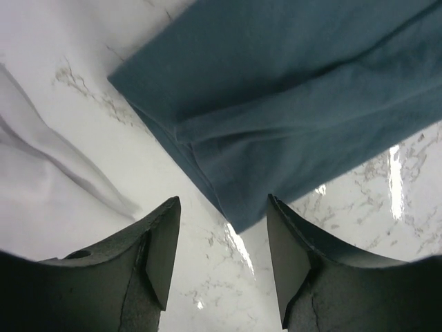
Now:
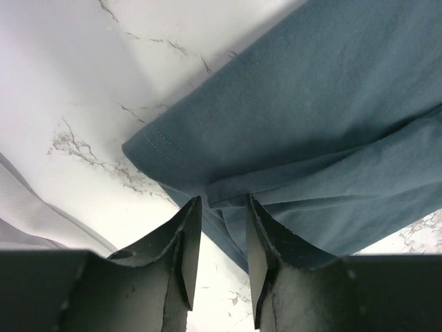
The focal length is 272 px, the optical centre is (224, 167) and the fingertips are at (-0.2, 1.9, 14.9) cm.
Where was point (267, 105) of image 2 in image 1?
[217, 46]
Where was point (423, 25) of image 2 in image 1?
out of view
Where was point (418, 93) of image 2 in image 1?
[341, 40]
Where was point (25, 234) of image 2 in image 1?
[30, 147]
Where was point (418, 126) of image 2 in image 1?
[341, 68]
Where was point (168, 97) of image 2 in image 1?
[141, 39]
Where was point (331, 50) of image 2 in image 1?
[263, 3]
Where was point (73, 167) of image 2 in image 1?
[71, 97]
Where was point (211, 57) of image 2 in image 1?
[172, 8]
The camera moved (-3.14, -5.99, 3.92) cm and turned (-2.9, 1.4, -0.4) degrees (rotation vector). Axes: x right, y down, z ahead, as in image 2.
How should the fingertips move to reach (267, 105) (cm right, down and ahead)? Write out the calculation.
Same point in image 1: (217, 46)
Lens distortion: small
Corrected for the turn = (217, 46) rotated by (2.9, -1.4, 0.4) degrees = (211, 29)
Shift in y = 29 - 105 = -76 px
Pixels from centre = 29 - 167 = -138 px
Depth = (focal length * move down - pixels from centre * move ahead) / shift = (272 * (-5.99) - (-138) * 3.92) / (-76) = (-1629.28 - (-540.96)) / (-76) = -1088.32 / (-76) = 14.3 cm
Right of the camera = (x - centre x) * depth / focal length = (267 - 224) * 14.3 / 272 = 2.3 cm
Down from the camera = (y - centre y) * depth / focal length = (105 - 167) * 14.3 / 272 = -3.3 cm
From the fingertips = (right, down, depth) - fingertips = (2.3, -3.3, 14.3) - (-0.2, 1.9, 14.9) = (2.5, -5.2, -0.6) cm
If I closed now, would that point be between the fingertips? no
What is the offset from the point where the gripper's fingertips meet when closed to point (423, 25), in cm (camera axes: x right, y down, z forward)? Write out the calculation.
Same point in image 1: out of view, so can't triangulate
Estimated depth ≈ 13.8 cm
Right of the camera = (x - centre x) * depth / focal length = (423 - 224) * 13.8 / 272 = 10.1 cm
Down from the camera = (y - centre y) * depth / focal length = (25 - 167) * 13.8 / 272 = -7.2 cm
From the fingertips = (right, down, depth) - fingertips = (10.1, -7.2, 13.8) - (-0.2, 1.9, 14.9) = (10.3, -9.1, -1.1) cm
If I closed now, would that point be between the fingertips? no
